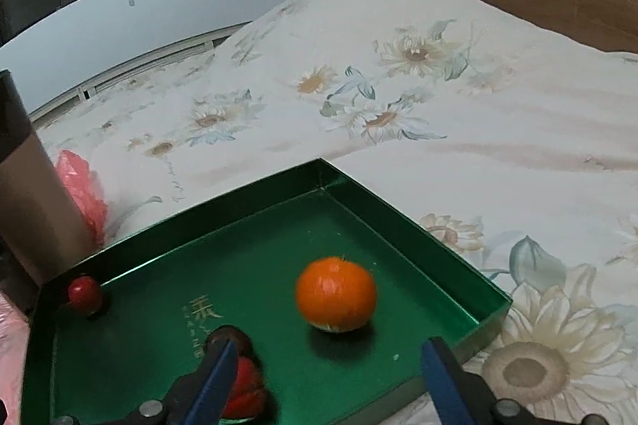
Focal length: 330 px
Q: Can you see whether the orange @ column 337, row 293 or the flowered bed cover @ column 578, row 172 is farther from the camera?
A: The flowered bed cover, it's more distant.
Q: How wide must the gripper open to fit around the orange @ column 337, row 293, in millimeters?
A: Approximately 44 mm.
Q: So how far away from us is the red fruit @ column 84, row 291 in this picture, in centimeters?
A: Close to 20.8 cm.
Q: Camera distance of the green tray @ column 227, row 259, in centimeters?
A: The green tray @ column 227, row 259 sits about 25.3 cm away.
